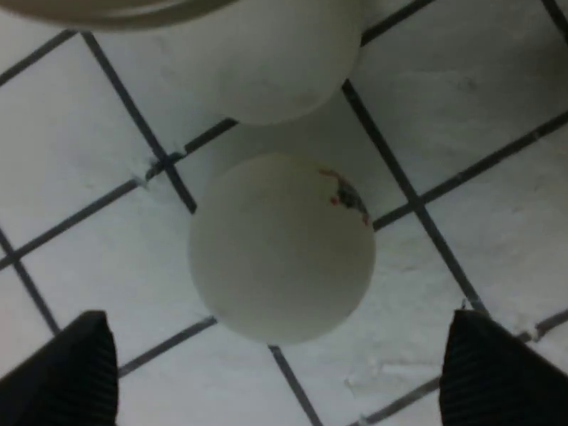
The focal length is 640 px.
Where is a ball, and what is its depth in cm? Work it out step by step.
Pixel: (282, 243)
Edges: (197, 208), (364, 291)
Size in the image = sqrt((364 - 197)^2 + (291 - 208)^2) = 186 px
Physical size: about 3.7 cm
Depth = focal length * physical size / size in the image = 640 * 3.7 / 186 = 12.7 cm
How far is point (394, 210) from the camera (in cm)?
14.9
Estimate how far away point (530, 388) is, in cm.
8.7
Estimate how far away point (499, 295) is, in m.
0.148
